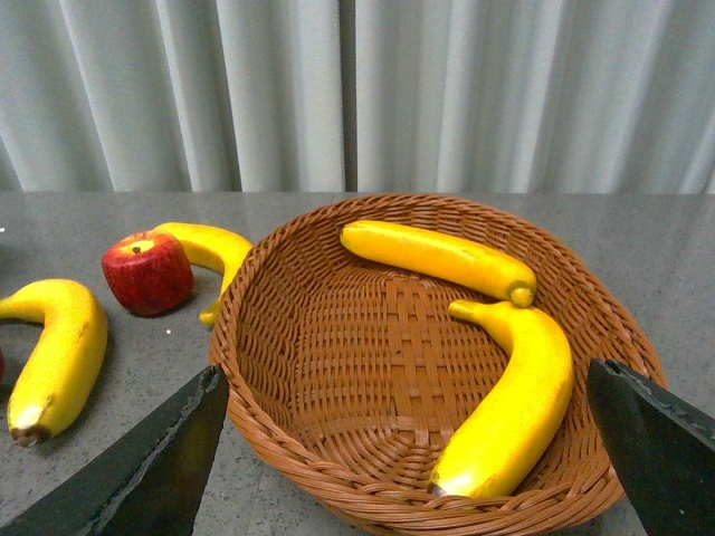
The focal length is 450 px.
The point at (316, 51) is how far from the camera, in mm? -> Roughly 572 mm.
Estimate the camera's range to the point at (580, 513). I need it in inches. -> It's roughly 6.6 in from the lens.
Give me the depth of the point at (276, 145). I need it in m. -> That's 0.654 m.
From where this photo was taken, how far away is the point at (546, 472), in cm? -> Around 23.3 cm.
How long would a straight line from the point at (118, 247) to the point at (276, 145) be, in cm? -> My estimate is 33.5 cm.
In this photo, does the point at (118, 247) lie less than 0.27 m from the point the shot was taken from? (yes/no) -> No.
